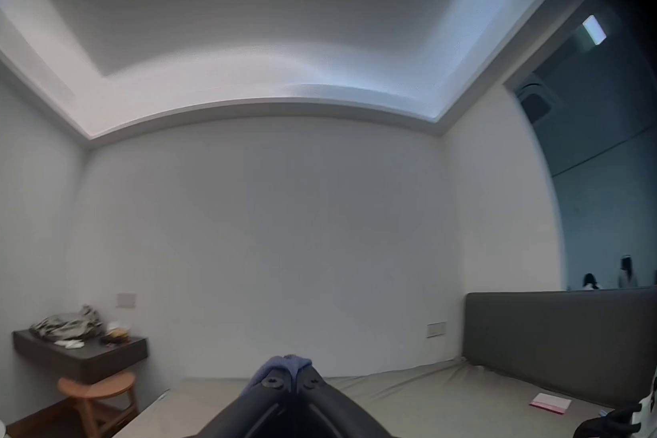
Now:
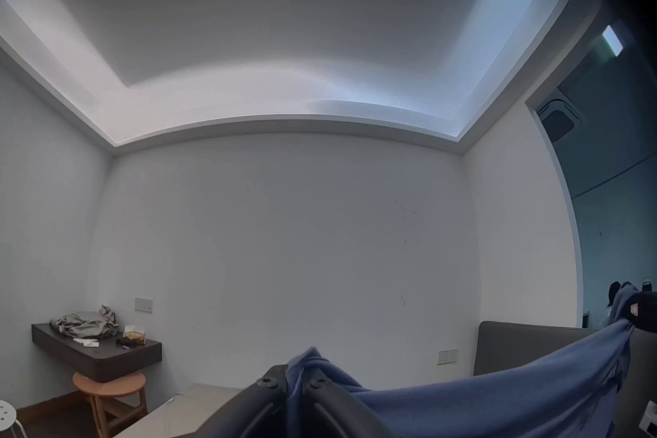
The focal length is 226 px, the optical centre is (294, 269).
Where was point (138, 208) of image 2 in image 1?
[115, 199]
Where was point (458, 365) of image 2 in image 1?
[447, 337]
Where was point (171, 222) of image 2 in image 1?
[150, 211]
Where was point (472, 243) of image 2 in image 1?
[453, 220]
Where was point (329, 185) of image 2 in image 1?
[311, 166]
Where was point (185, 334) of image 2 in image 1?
[171, 327]
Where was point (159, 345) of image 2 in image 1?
[144, 340]
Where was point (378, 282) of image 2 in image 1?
[365, 259]
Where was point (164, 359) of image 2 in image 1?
[151, 354]
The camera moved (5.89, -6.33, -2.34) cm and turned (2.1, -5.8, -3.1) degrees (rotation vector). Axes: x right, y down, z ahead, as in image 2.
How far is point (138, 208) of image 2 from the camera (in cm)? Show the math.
Same point in image 1: (115, 199)
Lens distortion: too large to triangulate
Estimated depth ≈ 150.5 cm
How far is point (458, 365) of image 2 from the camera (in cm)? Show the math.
Same point in image 1: (447, 337)
Lens distortion: too large to triangulate
Estimated depth ≈ 125.1 cm
